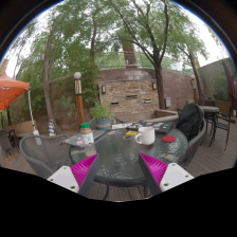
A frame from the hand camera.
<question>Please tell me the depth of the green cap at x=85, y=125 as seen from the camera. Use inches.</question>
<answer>about 14.5 inches</answer>
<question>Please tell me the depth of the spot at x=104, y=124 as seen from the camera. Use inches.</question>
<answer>about 31.4 inches</answer>
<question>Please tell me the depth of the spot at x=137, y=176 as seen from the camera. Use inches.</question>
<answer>about 10.0 inches</answer>
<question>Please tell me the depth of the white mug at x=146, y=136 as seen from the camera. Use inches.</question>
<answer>about 17.6 inches</answer>
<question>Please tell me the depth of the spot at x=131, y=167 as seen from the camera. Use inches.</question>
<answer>about 12.1 inches</answer>
